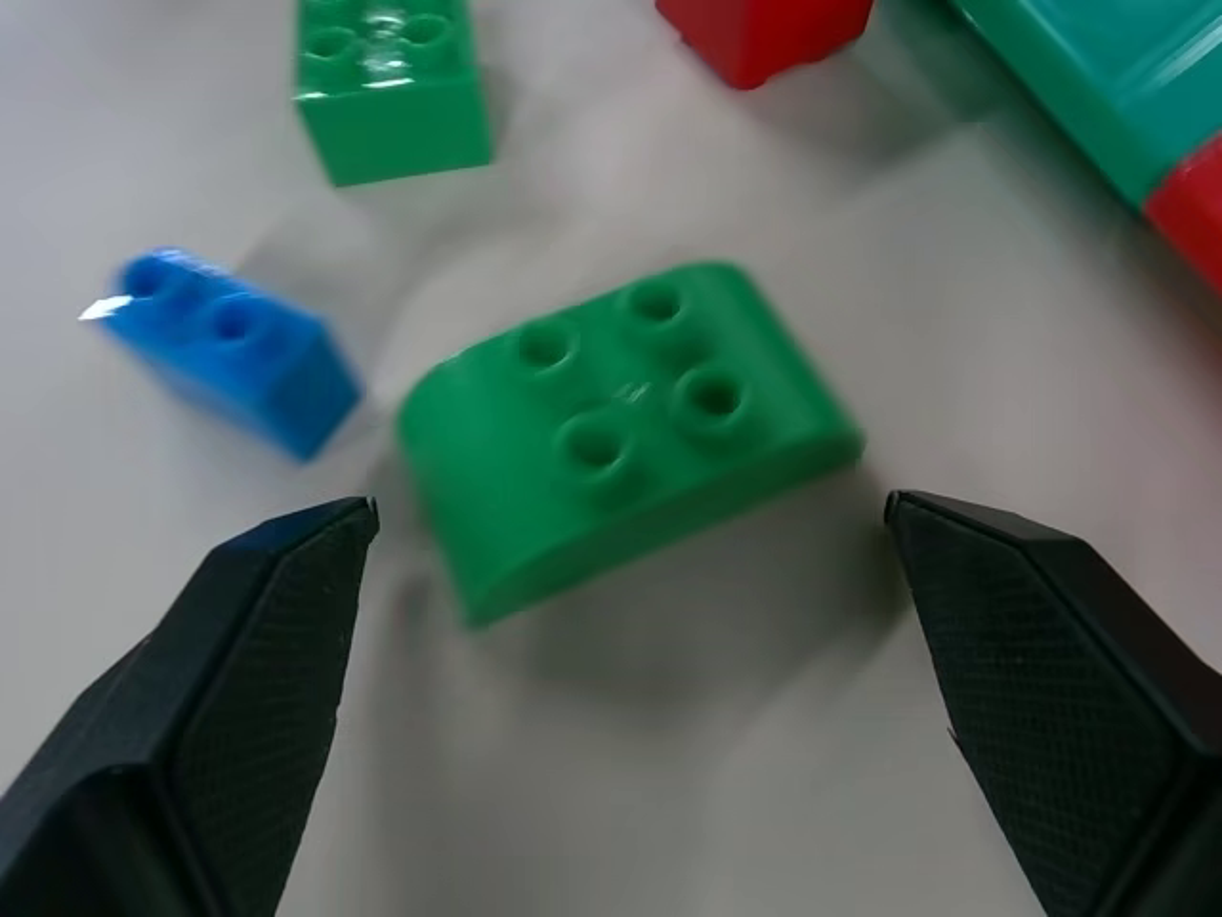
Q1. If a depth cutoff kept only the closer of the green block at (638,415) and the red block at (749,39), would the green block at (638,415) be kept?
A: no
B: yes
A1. B

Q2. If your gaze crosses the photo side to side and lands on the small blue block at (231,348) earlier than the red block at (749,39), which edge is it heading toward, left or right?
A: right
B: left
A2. A

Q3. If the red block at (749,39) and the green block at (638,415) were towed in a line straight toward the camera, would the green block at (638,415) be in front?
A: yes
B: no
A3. A

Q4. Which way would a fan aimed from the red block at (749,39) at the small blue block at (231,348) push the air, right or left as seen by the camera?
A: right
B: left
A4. B

